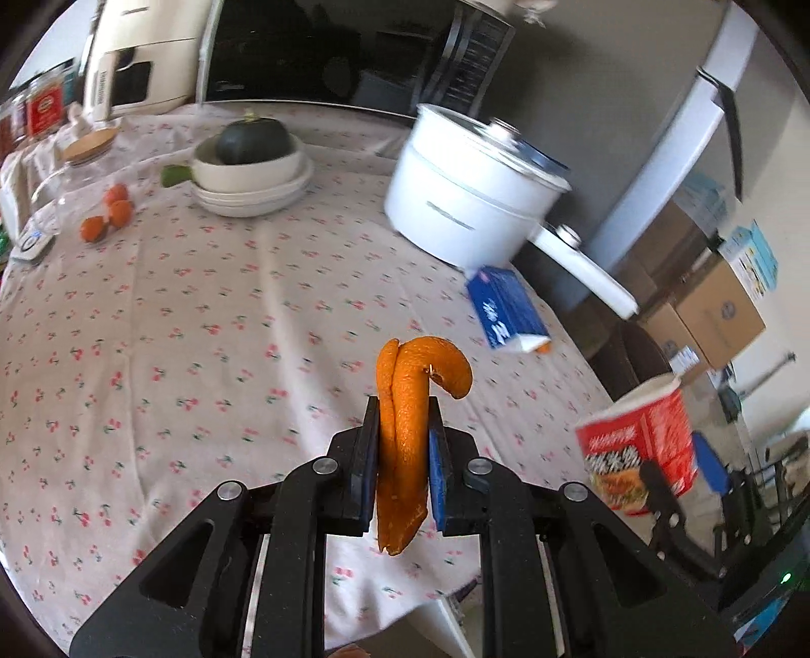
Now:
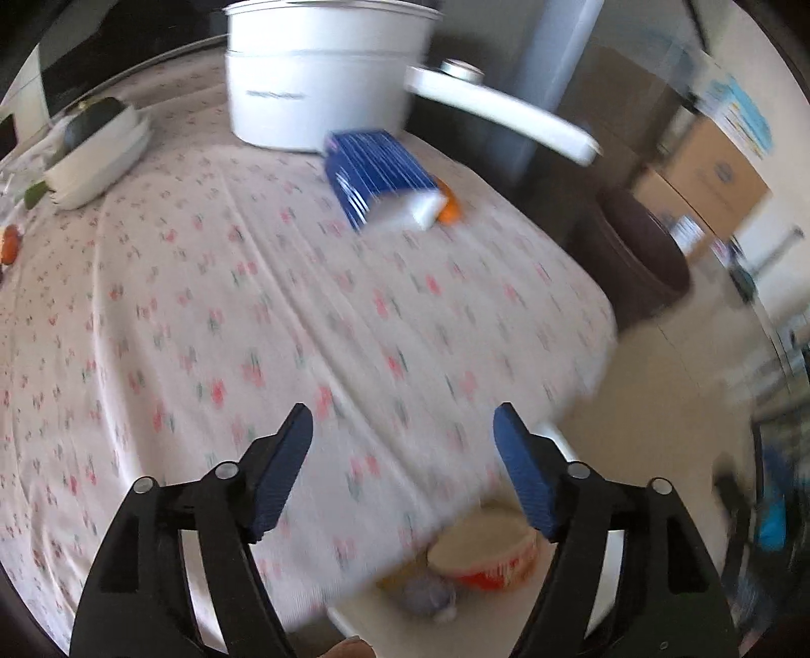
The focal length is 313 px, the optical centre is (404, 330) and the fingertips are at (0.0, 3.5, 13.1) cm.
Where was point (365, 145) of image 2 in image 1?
[507, 287]
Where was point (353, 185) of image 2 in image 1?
[500, 319]
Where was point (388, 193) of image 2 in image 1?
[522, 333]
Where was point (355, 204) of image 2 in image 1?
[497, 330]
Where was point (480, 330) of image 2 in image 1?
[556, 428]
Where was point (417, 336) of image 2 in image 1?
[528, 426]
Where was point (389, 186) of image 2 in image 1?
[524, 328]
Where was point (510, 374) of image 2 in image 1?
[570, 458]
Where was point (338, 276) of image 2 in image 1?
[487, 380]
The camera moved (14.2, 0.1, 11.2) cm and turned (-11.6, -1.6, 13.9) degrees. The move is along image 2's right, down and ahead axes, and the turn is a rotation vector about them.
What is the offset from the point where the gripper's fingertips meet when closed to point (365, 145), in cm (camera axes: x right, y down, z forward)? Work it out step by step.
Same point in image 1: (507, 287)
Lens distortion: too large to triangulate
Depth by eye ~ 23.0 cm
Right of the camera ~ -3.3 cm
Down from the camera ~ -15.7 cm
Offset = (right, down, depth) - fingertips = (-3.3, -15.7, 23.0) - (0.0, 3.5, 13.1) = (-3.3, -19.2, 9.9) cm
Between the fingers? no
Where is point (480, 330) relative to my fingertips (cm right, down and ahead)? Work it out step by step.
Same point in image 1: (556, 428)
Lens distortion: too large to triangulate
Depth by eye ~ 20.3 cm
Right of the camera ~ 5.1 cm
Down from the camera ~ 0.0 cm
Offset = (right, down, depth) - fingertips = (5.1, 0.0, 20.3) - (0.0, 3.5, 13.1) = (5.1, -3.5, 7.2) cm
Between the fingers? no
